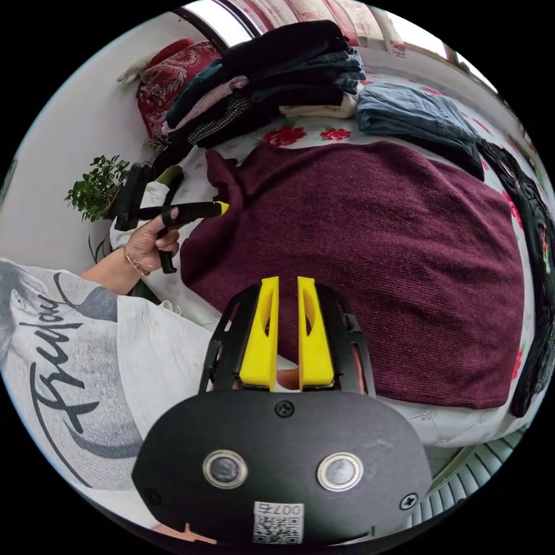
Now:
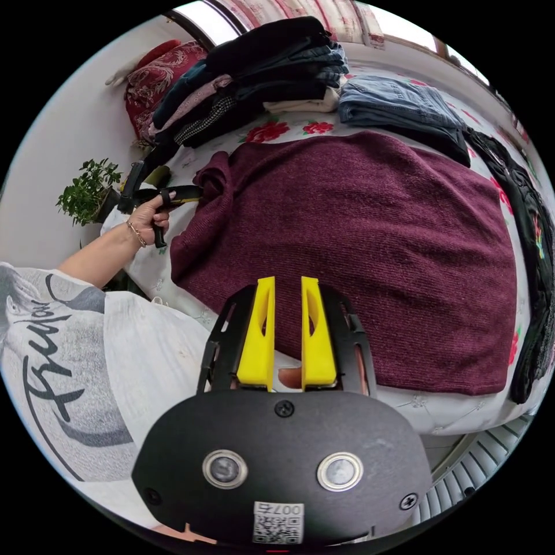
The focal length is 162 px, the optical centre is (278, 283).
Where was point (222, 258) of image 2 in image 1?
[238, 265]
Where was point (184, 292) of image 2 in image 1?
[196, 297]
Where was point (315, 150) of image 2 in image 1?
[334, 157]
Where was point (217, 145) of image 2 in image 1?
[231, 147]
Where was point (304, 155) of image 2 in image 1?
[323, 162]
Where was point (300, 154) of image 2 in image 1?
[319, 160]
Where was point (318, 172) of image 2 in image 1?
[339, 181]
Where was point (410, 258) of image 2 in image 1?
[429, 275]
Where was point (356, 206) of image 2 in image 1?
[377, 218]
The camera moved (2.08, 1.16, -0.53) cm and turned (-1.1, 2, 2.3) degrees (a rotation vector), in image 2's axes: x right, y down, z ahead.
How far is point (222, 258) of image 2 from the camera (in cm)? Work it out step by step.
Same point in image 1: (238, 265)
Lens distortion: small
Without the rotation = (238, 265) rotated by (1.1, -2, -2.3) degrees = (231, 263)
Disparity in x = 231 − 222 = 9 px, too small to triangulate
Estimated depth ≈ 29.8 cm
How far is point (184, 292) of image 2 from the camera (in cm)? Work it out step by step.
Same point in image 1: (196, 297)
Lens distortion: too large to triangulate
Estimated depth ≈ 32.8 cm
